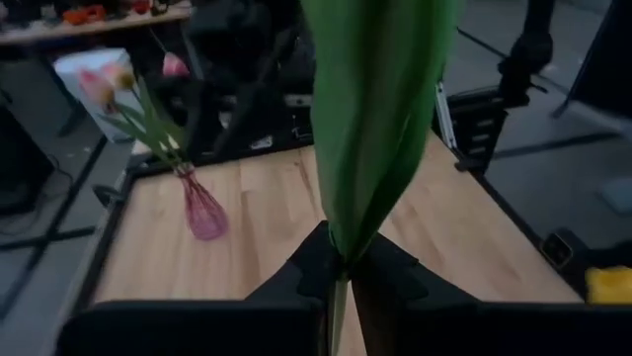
Along the approach direction, how far is the pink bud at (x=174, y=67) past the fingertips (centimeters)?

28.7

sideways and vertical correction to aim the gripper at the pink bud at (x=174, y=67) (centimeters)?

17.5 left, 5.3 up

